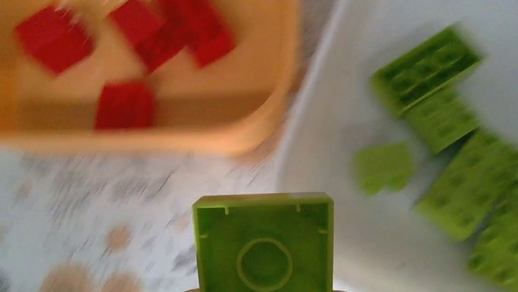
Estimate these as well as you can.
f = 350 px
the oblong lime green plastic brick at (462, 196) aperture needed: 1.3 in
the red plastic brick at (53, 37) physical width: 1.7 in
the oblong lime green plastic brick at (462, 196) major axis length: 2.5 in
